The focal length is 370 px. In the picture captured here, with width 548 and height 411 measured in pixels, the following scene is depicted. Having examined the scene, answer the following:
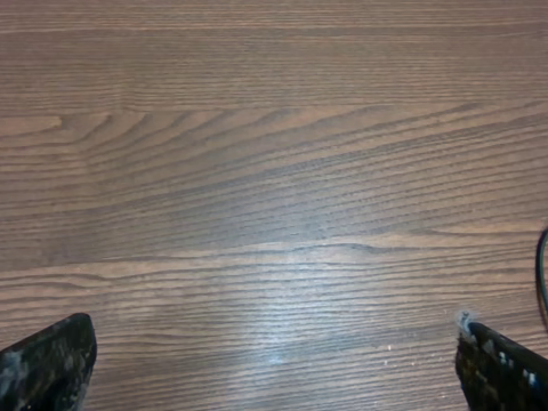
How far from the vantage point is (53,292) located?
0.255m

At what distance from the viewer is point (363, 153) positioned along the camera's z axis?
319mm

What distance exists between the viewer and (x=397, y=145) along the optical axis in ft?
1.067

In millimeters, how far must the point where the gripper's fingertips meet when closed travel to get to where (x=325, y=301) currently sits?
184

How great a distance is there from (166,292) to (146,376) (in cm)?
5.4

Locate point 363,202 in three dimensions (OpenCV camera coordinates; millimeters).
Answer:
(73, -2, 302)

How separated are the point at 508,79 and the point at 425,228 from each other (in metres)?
0.197

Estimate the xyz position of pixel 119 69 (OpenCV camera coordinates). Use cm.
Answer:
(-13.4, -11.8, 32.3)

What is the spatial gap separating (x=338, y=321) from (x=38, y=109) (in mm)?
290

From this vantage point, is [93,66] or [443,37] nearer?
[93,66]

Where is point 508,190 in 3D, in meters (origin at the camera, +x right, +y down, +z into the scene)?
(0.208, -0.014, 0.321)

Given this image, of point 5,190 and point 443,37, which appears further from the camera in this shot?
point 443,37

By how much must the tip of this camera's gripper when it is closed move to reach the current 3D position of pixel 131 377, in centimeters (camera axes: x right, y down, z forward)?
(-9.4, 7.8, 14.7)

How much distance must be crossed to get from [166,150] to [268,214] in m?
0.098

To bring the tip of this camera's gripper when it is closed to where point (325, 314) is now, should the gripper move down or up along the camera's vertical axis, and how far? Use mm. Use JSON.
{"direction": "down", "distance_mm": 45}

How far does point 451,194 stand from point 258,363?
0.210 m

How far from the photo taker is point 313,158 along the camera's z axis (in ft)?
1.023

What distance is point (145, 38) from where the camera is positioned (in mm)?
338

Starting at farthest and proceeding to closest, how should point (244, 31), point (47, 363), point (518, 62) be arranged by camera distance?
point (518, 62) > point (244, 31) > point (47, 363)

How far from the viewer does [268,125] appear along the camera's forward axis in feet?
1.046

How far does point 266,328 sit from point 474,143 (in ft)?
0.816

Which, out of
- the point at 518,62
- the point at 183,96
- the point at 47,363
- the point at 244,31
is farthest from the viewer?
the point at 518,62

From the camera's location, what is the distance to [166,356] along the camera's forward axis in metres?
0.248

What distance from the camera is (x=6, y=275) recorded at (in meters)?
0.256

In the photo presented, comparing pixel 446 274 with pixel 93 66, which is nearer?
pixel 446 274

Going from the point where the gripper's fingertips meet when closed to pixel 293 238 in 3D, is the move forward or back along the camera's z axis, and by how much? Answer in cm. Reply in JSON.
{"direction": "forward", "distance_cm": 19.1}

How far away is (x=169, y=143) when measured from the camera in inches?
11.93
